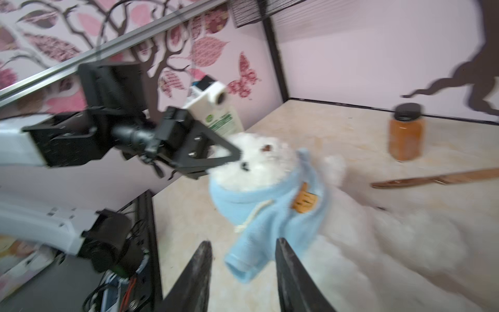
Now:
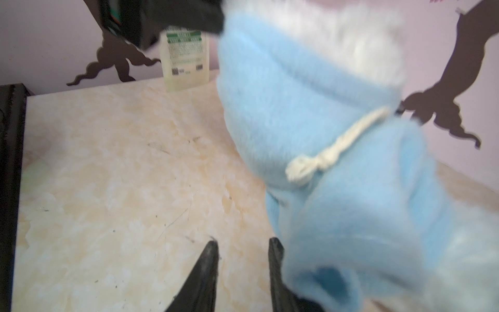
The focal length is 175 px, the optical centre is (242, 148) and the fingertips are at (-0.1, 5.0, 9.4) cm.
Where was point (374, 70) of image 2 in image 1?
[267, 179]
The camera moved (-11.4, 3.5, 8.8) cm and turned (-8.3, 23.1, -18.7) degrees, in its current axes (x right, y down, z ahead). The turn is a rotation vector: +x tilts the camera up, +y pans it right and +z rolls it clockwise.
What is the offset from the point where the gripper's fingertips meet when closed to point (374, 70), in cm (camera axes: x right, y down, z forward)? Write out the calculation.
Match in image 1: (267, 179)
Lens distortion: small
Corrected for the turn = (267, 179) rotated by (8.3, -23.1, 18.7) degrees = (189, 149)
Disparity in x = 189 - 374 = -185 px
Pixels from centre = 189 - 242 = -53 px
Depth = (focal length · move right - pixels from centre · move ahead) / disparity = (175 · (-11.4) - (-53) · 8.8) / (-185) = (-1995 - (-466.4)) / (-185) = -1528.6 / (-185) = 8.3 cm
Right of the camera ≈ 6.3 cm
Down from the camera ≈ -3.4 cm
From the fingertips = (right, down, depth) - fingertips = (6.3, -3.4, 8.3) - (-0.1, 5.0, 9.4) = (6.4, -8.4, -1.1) cm
If I closed now, would that point be between the fingertips? no
